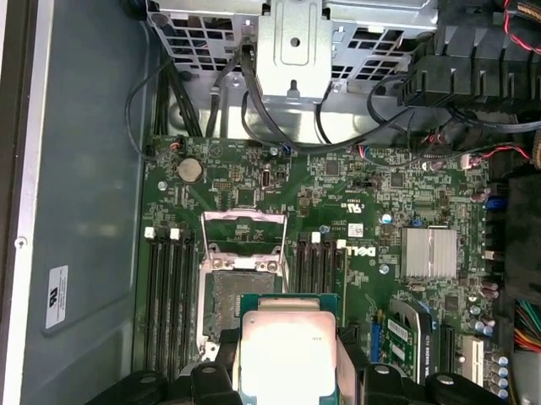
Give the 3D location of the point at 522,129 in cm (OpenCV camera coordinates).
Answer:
(16.4, -5.0, 21.4)

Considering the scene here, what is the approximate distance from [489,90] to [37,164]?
26.8 centimetres

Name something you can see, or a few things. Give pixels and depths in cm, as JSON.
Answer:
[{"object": "open socket", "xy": [226, 288], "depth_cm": 28.3}, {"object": "cpu", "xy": [288, 348], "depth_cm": 14.6}]

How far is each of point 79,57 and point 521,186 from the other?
31.9 centimetres

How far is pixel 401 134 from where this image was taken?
30.8 centimetres

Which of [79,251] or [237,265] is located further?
[237,265]

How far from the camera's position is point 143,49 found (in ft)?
0.91

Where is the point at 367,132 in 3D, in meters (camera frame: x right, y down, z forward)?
(0.084, -0.063, 0.284)

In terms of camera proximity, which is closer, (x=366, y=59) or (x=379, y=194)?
(x=366, y=59)

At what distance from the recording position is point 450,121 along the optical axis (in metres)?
0.28

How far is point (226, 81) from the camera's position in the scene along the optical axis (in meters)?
0.31

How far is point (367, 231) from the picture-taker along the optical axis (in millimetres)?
292

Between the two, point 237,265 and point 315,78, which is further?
point 237,265

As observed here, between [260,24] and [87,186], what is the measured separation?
149 millimetres

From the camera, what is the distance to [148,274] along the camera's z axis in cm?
28.0

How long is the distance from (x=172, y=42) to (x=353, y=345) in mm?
244

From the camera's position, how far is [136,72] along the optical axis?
266 mm

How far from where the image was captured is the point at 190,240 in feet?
0.93
